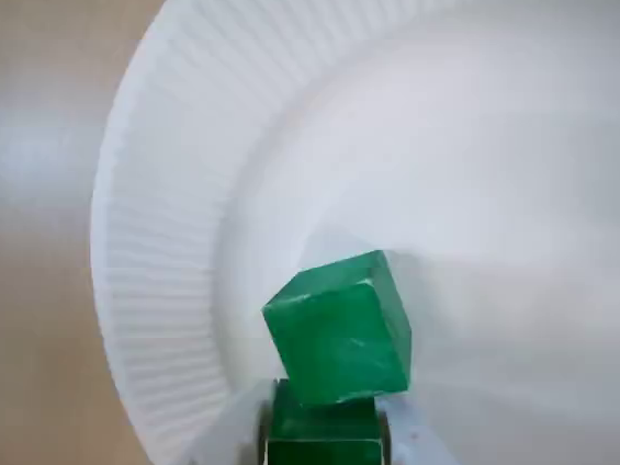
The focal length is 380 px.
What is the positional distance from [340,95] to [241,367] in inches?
3.57

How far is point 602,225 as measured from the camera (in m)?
0.10

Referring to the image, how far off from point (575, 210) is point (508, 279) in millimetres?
23

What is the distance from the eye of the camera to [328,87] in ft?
0.36

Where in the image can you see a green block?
(338, 326)

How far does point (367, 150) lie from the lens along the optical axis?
0.11 m

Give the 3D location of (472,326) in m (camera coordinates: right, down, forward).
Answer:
(0.046, 0.027, 0.111)

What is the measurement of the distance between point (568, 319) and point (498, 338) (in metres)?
0.02

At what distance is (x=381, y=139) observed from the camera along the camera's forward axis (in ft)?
0.36

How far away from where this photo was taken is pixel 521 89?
103mm

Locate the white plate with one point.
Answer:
(160, 245)

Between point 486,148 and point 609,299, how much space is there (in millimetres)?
50

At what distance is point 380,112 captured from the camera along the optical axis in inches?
4.32

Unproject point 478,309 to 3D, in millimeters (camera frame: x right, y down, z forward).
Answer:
(47, 22, 110)

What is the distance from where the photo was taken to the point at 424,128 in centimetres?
10.8

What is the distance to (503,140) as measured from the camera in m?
0.10
